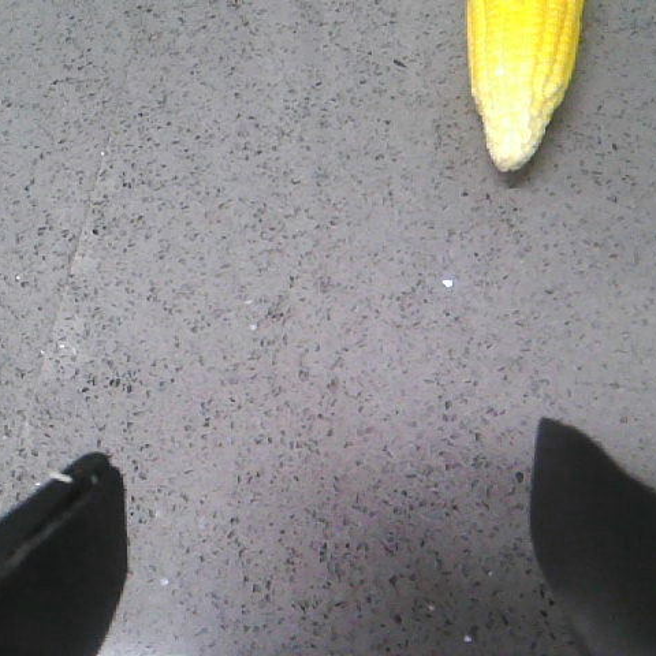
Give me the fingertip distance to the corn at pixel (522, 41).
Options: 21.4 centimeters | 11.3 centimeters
21.4 centimeters
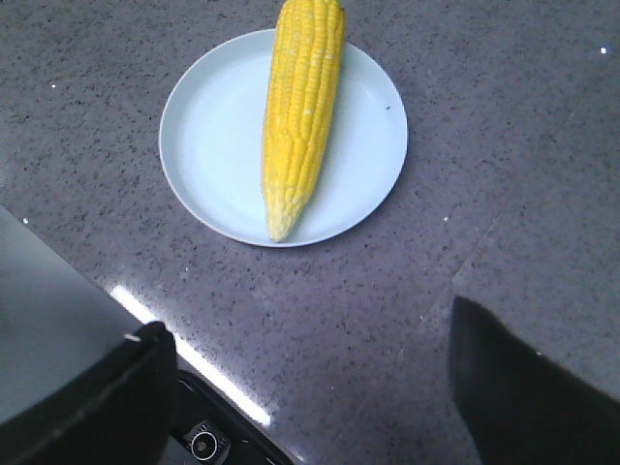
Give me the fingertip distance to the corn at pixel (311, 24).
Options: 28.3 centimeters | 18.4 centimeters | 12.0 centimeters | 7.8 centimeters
28.3 centimeters
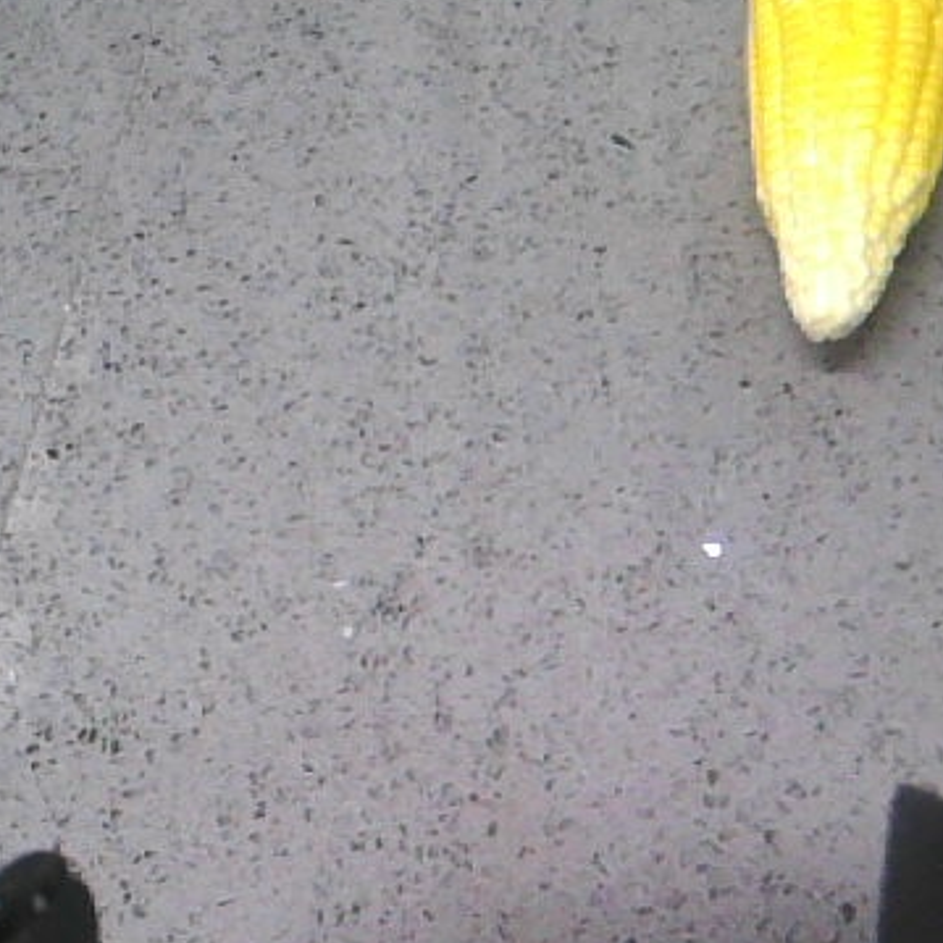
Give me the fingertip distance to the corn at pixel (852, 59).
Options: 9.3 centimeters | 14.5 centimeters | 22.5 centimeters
22.5 centimeters
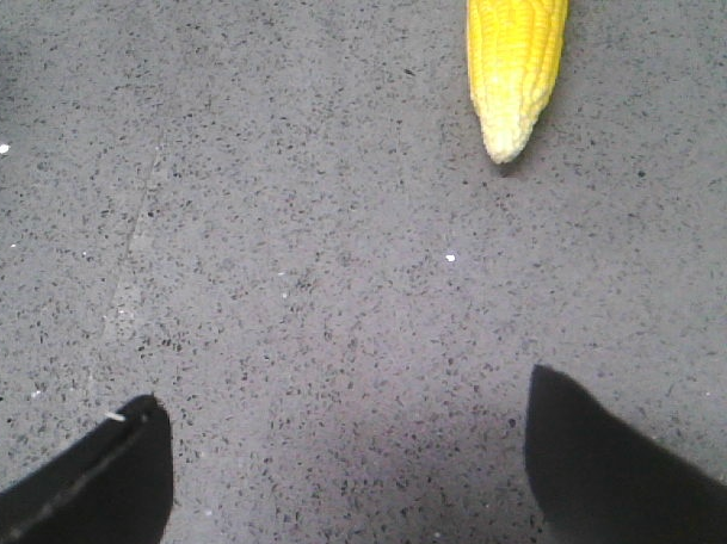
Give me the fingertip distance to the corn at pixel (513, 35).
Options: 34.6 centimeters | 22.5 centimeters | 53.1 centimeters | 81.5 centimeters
22.5 centimeters
